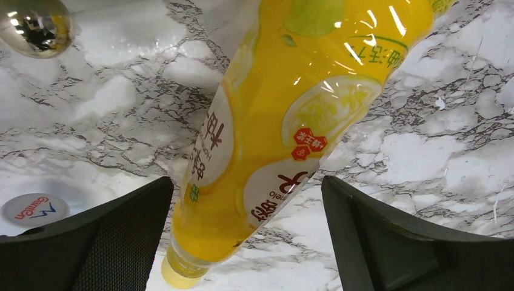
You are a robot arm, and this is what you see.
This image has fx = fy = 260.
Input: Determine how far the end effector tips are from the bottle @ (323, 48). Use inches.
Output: 3.4
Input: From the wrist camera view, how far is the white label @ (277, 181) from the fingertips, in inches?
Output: 1.6
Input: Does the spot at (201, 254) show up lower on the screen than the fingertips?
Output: yes
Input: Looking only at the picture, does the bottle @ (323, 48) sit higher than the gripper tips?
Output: yes
